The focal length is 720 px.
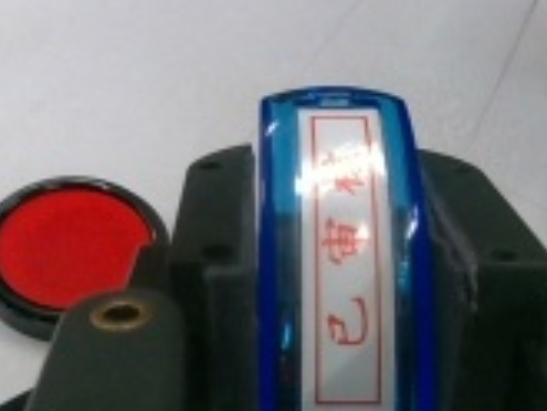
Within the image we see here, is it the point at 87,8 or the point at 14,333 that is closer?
the point at 14,333

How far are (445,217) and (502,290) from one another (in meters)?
0.016

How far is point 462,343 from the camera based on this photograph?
0.088 metres

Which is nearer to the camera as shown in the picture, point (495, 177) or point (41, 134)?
point (41, 134)

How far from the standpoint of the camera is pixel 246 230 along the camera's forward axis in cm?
9.6

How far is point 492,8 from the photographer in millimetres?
451

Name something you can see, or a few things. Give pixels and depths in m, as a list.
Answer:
- blue stamp [343,286]: 0.097 m

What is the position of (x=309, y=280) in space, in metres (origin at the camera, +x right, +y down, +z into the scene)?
(0.005, 0.010, 0.098)

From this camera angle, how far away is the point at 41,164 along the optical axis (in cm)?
30.1

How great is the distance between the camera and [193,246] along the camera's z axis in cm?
9.1

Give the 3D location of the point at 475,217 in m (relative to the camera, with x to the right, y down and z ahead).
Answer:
(0.027, 0.002, 0.097)

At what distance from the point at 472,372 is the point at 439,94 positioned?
0.312m

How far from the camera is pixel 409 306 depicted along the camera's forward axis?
0.097m

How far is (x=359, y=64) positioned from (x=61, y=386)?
1.118 feet

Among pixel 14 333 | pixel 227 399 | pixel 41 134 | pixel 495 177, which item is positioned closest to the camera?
pixel 227 399

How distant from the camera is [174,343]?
0.246 feet

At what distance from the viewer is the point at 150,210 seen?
0.279 metres

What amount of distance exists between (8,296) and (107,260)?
0.037m
